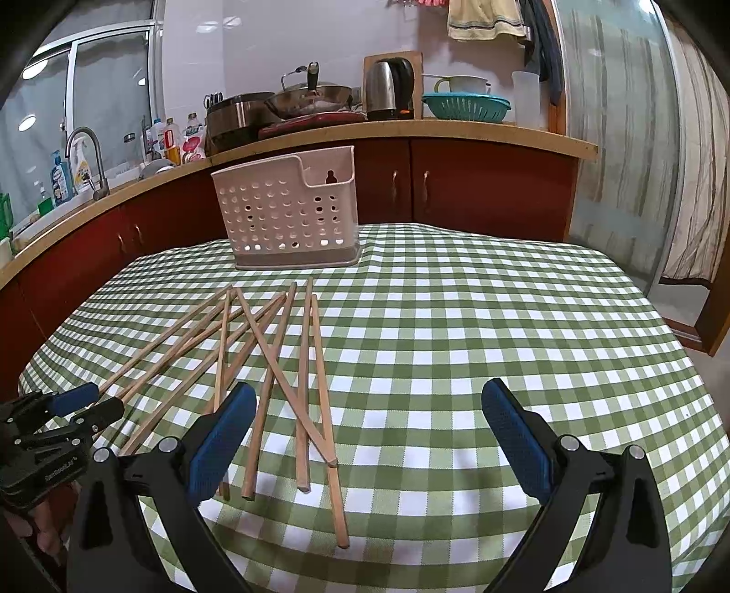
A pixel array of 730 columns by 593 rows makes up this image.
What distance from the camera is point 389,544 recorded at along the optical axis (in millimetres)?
103

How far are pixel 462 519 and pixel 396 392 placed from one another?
99 mm

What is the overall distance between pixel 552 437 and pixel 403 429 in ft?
0.350

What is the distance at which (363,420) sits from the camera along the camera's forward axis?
17.0cm

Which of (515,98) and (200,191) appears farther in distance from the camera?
(200,191)

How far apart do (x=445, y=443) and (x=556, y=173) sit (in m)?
0.565

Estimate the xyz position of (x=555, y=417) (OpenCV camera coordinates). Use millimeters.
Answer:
(130, 76, 149)

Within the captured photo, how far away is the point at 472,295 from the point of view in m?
0.277

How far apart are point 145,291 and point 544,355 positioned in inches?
21.32

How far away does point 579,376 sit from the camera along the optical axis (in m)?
0.173

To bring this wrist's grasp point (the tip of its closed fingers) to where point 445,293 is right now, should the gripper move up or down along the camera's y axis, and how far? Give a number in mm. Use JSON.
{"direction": "up", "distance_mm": 50}

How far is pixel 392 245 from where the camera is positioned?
39.2cm

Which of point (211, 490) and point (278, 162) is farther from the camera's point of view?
point (278, 162)

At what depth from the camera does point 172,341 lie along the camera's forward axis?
249mm

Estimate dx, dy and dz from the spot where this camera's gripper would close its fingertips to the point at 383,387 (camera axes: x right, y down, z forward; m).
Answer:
(0.010, 0.021, 0.063)

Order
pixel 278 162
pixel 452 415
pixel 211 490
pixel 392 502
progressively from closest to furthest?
1. pixel 211 490
2. pixel 392 502
3. pixel 452 415
4. pixel 278 162

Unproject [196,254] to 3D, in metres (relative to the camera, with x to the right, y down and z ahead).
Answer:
(-0.325, -0.099, 0.455)

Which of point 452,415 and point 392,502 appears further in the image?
point 452,415

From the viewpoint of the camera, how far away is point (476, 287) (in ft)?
0.946

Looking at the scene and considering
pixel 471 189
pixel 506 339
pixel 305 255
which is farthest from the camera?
pixel 471 189

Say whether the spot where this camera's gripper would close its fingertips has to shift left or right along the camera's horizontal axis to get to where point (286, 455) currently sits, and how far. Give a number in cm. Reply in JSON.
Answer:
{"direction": "left", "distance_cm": 5.0}

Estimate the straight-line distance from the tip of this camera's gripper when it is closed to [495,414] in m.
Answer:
0.060

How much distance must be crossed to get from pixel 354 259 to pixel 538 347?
23.9 cm

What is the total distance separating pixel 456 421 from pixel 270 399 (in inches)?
5.11

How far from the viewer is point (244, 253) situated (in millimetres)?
360

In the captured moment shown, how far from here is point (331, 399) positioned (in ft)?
0.615

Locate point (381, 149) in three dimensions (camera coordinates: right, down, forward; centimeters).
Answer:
(3.3, -36.2, 57.0)
